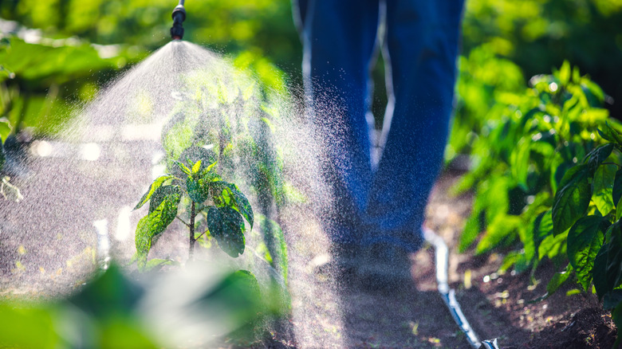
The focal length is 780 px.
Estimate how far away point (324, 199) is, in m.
1.699
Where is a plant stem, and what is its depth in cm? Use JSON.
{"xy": [191, 233], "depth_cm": 129.4}
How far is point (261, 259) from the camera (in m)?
1.336
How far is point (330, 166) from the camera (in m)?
1.685
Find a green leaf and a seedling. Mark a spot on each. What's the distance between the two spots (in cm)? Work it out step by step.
Green leaf: pixel (155, 225), depth ~ 122.7 cm
Seedling: pixel (202, 207), depth ~ 129.9 cm
Difference in the image plane ~ 7.1 cm
Depth difference = 129.9 - 122.7 = 7.2 cm
Distance = sqrt(difference in the image plane**2 + depth difference**2) = sqrt(7.1**2 + 7.2**2) = 10.1 cm
